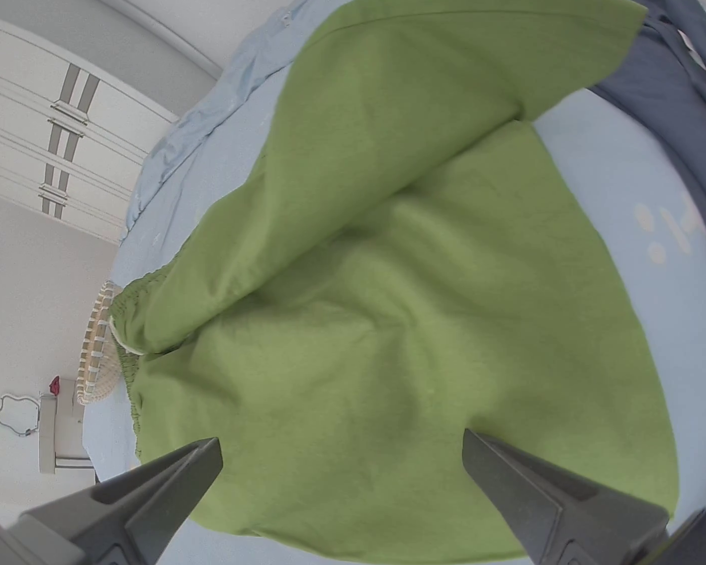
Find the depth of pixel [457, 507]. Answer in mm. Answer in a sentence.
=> The scene depth at pixel [457, 507] is 83 millimeters.
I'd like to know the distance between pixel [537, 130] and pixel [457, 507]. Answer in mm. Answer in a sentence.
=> Measured in 3D, the distance from pixel [537, 130] to pixel [457, 507] is 210 millimeters.
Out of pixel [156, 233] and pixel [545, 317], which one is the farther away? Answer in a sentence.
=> Of pixel [156, 233] and pixel [545, 317], the one with the larger depth is pixel [156, 233].
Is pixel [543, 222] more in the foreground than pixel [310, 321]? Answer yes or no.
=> yes
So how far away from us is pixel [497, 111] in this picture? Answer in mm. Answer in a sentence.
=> The z-distance from the camera to pixel [497, 111] is 115 millimeters.
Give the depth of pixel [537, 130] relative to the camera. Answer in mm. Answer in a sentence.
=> The estimated depth of pixel [537, 130] from the camera is 134 millimeters.
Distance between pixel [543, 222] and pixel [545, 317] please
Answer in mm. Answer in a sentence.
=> distance from pixel [543, 222] to pixel [545, 317] is roughly 44 millimeters
